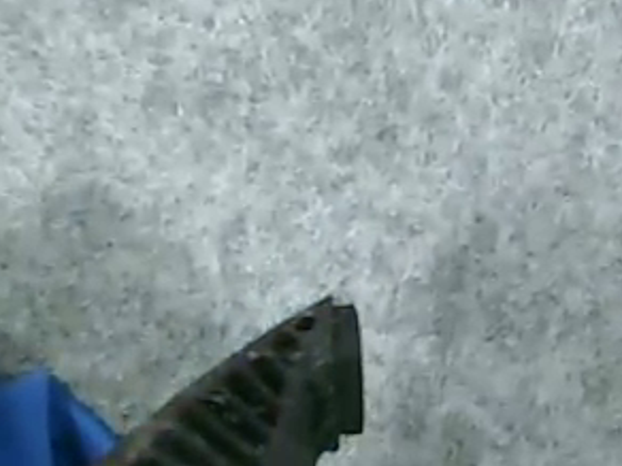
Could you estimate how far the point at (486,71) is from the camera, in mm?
146 millimeters
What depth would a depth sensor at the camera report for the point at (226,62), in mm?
148 millimeters
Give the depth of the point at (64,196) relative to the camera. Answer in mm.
150 millimeters
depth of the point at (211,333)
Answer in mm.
151 millimeters
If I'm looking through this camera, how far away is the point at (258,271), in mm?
150 millimeters
